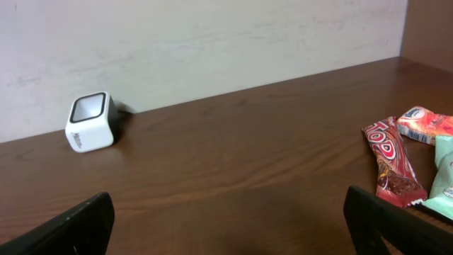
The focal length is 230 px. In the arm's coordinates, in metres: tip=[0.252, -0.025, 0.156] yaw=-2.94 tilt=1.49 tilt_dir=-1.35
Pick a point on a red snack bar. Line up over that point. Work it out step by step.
Red snack bar: pixel (400, 190)
Spot straight below the gripper: below the picture
Offset right in the picture ≈ 0.167 m
Offset up in the picture ≈ 0.120 m
Picture right, in the arm's axes = (cos(yaw), sin(yaw)) = (cos(-2.94), sin(-2.94)) = (-0.980, -0.200)
Picture up, in the arm's axes = (-sin(yaw), cos(yaw)) = (0.200, -0.980)
Move = offset right × picture right + offset up × picture up = 0.167 × (-0.980, -0.200) + 0.120 × (0.200, -0.980) = (-0.140, -0.151) m
Target = tip + move = (0.252, -0.025) + (-0.140, -0.151) = (0.112, -0.176) m
Distance to move = √((-0.140)² + (-0.151)²) = 0.206 m
Already lined up (within 0.02 m)? 0.206 ≥ 0.02, so no
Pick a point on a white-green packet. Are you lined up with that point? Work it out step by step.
White-green packet: pixel (439, 202)
Spot straight below the gripper: below the picture
Offset right in the picture ≈ 0.188 m
Offset up in the picture ≈ 0.095 m
Picture right, in the arm's axes = (cos(yaw), sin(yaw)) = (cos(-2.94), sin(-2.94)) = (-0.980, -0.200)
Picture up, in the arm's axes = (-sin(yaw), cos(yaw)) = (0.200, -0.980)
Move = offset right × picture right + offset up × picture up = 0.188 × (-0.980, -0.200) + 0.095 × (0.200, -0.980) = (-0.165, -0.131) m
Target = tip + move = (0.252, -0.025) + (-0.165, -0.131) = (0.087, -0.156) m
Distance to move = √((-0.165)² + (-0.131)²) = 0.211 m
Lined up (within 0.02 m)? 0.211 ≥ 0.02, so no
